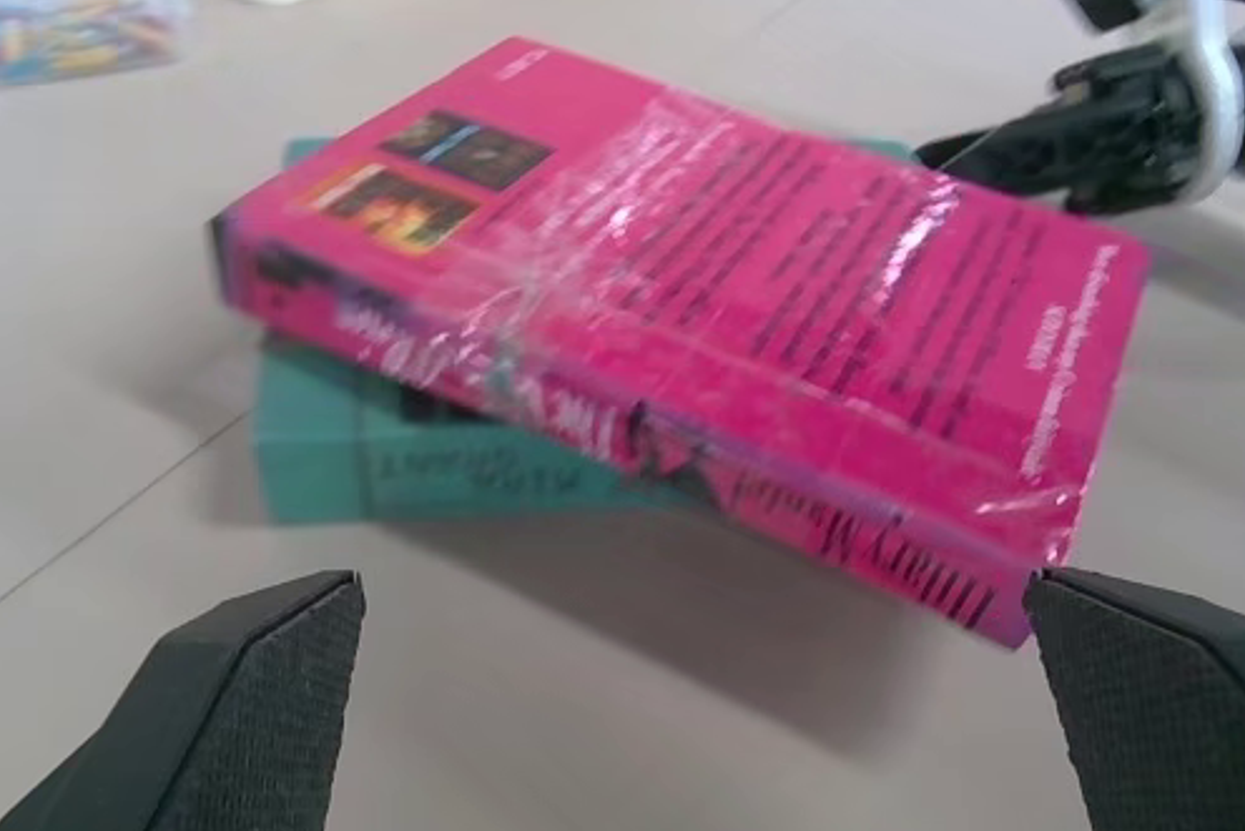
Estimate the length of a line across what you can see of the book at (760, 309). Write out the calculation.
True size ≈ 22.1 cm
Opposite edges: (349, 133), (1094, 453)
Apparent size = √((1094 - 349)² + (453 - 133)²) = 811 px
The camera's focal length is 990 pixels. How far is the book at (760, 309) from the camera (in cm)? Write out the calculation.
Distance = focal length × true size / apparent size = 990 × 22.1 / 811 = 27.0 cm
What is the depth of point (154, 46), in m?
0.439
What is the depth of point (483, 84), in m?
0.320
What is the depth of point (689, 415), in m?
0.222
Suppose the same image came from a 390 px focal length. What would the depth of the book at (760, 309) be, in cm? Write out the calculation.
Distance = focal length × true size / apparent size = 390 × 22.1 / 811 = 10.6 cm
